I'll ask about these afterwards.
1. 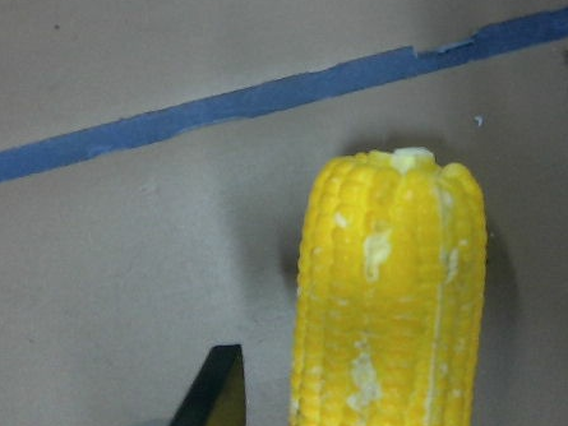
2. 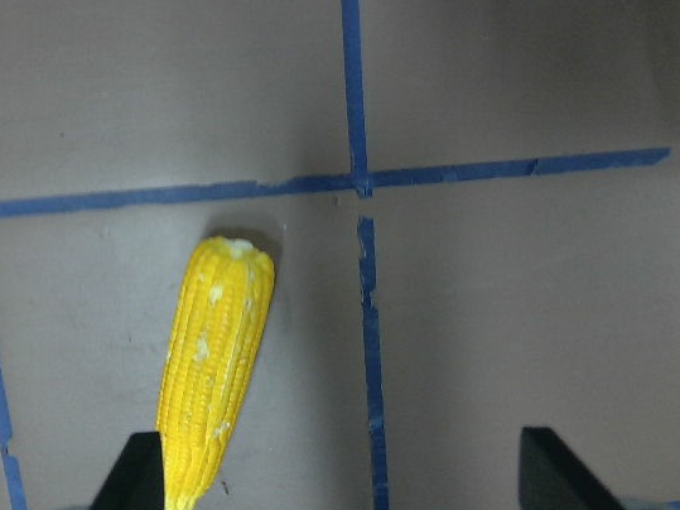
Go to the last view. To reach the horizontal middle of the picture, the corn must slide right.
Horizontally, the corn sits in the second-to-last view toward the right.
